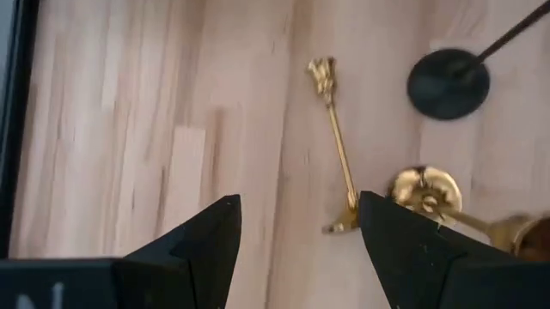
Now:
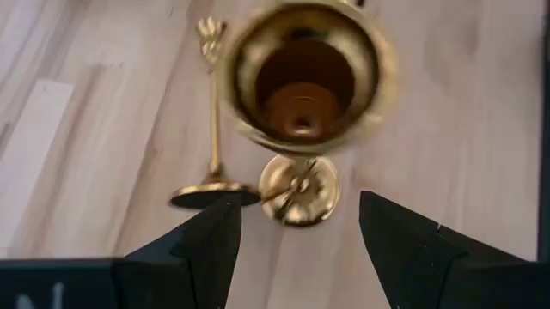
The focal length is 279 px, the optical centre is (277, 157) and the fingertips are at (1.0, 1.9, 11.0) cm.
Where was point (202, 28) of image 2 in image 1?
[314, 71]
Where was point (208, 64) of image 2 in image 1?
[324, 101]
